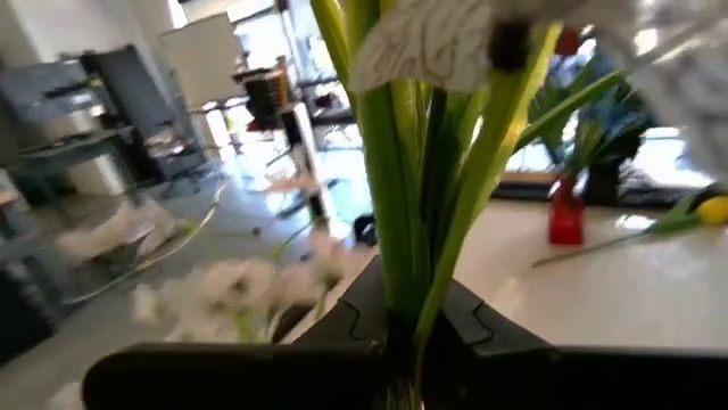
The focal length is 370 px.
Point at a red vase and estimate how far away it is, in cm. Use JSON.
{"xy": [567, 204], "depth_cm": 57.2}
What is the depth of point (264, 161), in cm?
396.1
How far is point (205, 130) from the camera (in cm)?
387.5
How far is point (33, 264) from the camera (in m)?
2.350
